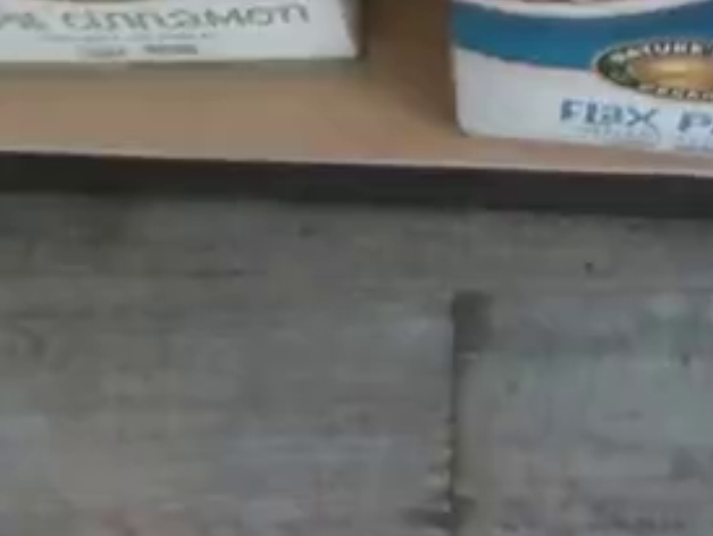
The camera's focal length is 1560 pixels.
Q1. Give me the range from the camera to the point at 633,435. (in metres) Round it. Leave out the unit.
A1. 0.53

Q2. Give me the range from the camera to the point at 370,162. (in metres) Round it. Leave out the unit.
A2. 0.48

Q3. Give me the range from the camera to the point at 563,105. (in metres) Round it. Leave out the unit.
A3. 0.42

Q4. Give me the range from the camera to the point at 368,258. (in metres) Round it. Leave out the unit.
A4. 0.55

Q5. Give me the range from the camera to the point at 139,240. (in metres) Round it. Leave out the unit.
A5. 0.56

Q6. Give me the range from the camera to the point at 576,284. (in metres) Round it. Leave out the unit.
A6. 0.54

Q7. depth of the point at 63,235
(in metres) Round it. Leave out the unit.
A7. 0.57

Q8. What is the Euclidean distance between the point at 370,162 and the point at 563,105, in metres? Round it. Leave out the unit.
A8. 0.08

